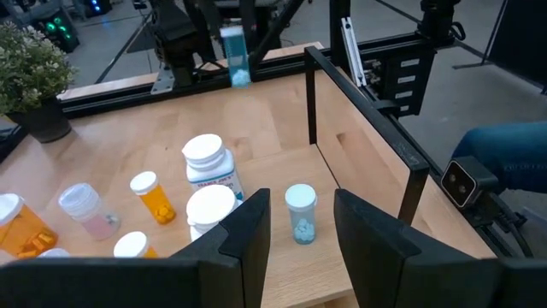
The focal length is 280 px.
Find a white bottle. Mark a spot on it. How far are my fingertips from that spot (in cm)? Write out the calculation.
Where the fingertips would meet: pixel (301, 204), depth ≈ 11.0 cm
White bottle: pixel (209, 158), depth ≈ 26.5 cm
Forward = object depth - fingertip depth = 26.5 - 11.0 = 15.5 cm
Right of the fingertips ≈ -7.3 cm
Down from the fingertips ≈ -1.7 cm
Distance = √(forward² + right² + down²) = √(15.5² + (-7.3)² + (-1.7)²) = 17.2 cm
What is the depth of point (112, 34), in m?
4.26
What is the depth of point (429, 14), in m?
0.65
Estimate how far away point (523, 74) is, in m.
2.24
